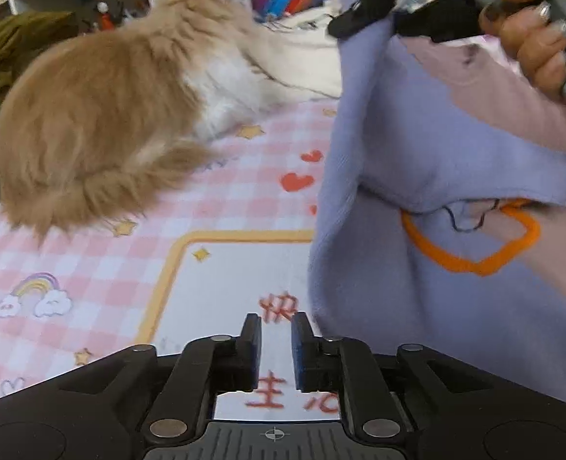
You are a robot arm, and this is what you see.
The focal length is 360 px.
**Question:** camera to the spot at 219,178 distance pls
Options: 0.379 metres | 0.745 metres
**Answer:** 0.379 metres

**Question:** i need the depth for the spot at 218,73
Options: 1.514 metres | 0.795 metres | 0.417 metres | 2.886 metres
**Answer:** 0.417 metres

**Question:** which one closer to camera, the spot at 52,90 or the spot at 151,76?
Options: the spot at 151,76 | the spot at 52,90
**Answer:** the spot at 52,90

